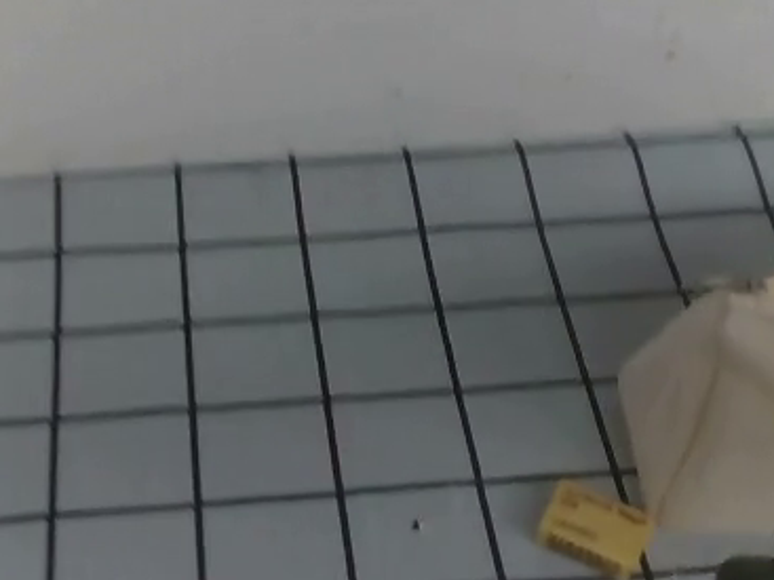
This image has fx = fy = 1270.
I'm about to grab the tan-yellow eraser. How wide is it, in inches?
1.0 in

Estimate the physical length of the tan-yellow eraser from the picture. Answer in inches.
1.3 in

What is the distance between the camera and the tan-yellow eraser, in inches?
17.4 in

